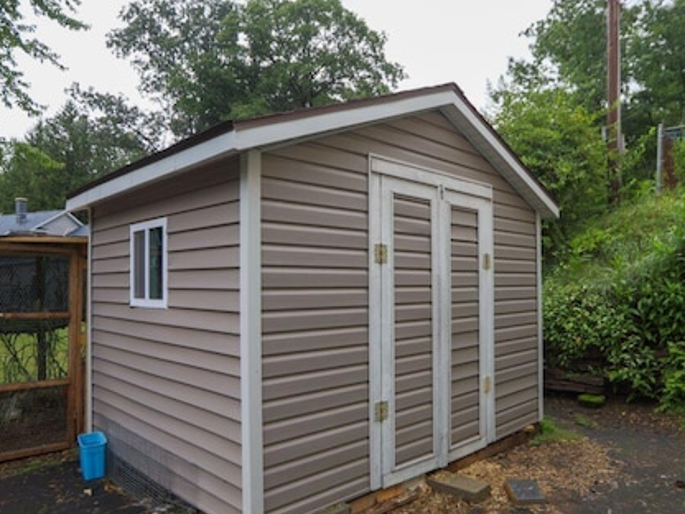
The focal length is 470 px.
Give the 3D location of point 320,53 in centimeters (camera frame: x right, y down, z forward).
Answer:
(-91, -938, 2293)

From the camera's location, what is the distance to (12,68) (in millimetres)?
6866

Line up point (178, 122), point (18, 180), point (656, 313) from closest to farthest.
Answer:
point (656, 313) < point (18, 180) < point (178, 122)

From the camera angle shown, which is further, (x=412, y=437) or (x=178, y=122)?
(x=178, y=122)

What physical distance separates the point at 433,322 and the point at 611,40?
8.50 metres

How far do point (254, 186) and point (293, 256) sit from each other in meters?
0.46

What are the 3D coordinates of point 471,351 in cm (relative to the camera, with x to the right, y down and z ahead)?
(113, 82, 398)

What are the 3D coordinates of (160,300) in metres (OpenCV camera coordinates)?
(-1.31, 0.33, 3.58)

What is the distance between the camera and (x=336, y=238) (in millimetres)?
3115

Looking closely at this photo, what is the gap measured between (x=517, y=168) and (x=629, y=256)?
3476 millimetres

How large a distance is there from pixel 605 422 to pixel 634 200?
17.5ft

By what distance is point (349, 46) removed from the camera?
2369cm

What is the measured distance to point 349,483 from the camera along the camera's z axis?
3.05m

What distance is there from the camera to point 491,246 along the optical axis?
13.9ft

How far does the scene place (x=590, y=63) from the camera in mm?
17889

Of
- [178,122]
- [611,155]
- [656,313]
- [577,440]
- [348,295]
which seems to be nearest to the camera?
[348,295]

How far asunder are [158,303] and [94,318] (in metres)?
1.50

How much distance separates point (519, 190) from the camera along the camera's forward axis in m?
4.57

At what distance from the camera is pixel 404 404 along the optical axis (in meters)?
3.42

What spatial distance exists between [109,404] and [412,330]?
281 centimetres

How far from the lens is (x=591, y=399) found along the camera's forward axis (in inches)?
215

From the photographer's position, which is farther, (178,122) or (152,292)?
(178,122)

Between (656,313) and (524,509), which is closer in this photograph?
(524,509)
